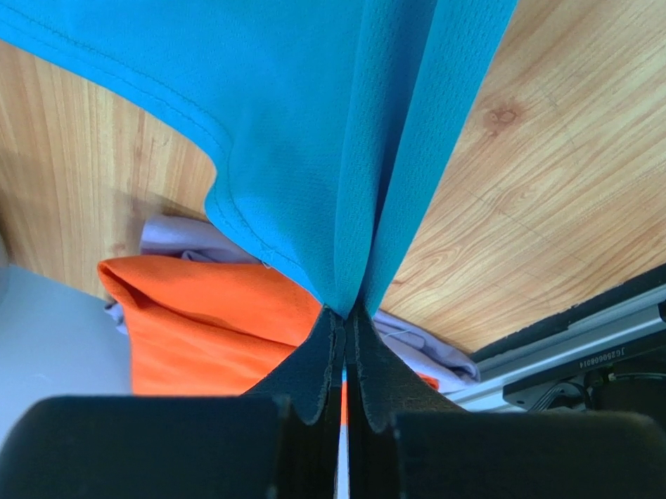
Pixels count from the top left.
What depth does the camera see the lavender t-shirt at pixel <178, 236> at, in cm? Looks like 26.4 cm.
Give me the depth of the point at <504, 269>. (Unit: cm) I'd say 24.5 cm.
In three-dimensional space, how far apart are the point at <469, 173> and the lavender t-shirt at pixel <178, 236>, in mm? ~164 mm
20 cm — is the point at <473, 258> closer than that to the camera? No.
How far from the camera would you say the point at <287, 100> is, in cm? Roughly 18.2 cm from the viewpoint.
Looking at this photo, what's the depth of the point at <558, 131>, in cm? About 17.1 cm.
